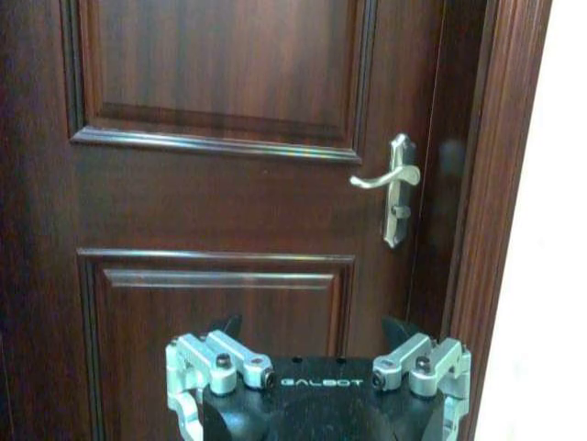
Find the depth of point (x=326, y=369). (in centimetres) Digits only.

15

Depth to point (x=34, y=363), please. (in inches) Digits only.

20

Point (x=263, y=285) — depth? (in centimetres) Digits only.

54

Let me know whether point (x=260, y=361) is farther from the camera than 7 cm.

yes

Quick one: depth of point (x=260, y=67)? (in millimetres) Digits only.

474

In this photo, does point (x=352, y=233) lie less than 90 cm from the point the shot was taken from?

yes

